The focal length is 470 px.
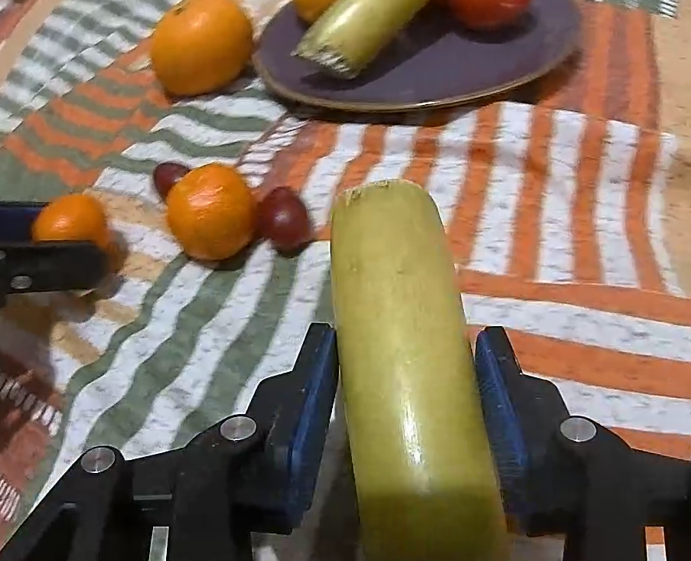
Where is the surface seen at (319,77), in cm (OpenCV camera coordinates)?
(-1.6, -10.8, 23.8)

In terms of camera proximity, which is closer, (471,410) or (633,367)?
(471,410)

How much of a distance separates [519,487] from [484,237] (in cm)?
11.1

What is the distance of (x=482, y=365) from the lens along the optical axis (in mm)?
101

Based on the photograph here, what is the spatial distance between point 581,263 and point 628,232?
0.111 feet

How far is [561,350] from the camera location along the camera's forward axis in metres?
0.13

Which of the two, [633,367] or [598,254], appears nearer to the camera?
[633,367]

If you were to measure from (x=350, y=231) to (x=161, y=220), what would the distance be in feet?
0.36

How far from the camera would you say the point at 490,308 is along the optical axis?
14.4 centimetres

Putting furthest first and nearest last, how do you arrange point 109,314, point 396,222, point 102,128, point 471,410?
point 102,128 → point 109,314 → point 396,222 → point 471,410

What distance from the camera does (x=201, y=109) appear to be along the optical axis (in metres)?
0.24

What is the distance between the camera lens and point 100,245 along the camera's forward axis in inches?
6.54

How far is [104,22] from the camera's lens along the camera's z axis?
33.4 centimetres

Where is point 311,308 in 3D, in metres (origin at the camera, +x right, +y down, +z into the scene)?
(-0.011, 0.010, 0.160)

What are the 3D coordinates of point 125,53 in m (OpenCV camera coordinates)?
(-0.182, -0.173, 0.319)

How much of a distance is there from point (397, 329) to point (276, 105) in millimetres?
174

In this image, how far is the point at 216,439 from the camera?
0.08 meters

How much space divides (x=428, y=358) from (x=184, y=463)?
0.178ft

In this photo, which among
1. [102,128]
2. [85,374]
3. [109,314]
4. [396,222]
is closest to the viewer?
[396,222]

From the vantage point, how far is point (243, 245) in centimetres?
17.5

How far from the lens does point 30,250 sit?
13.7cm

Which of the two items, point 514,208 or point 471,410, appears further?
point 514,208

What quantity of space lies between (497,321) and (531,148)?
0.271ft
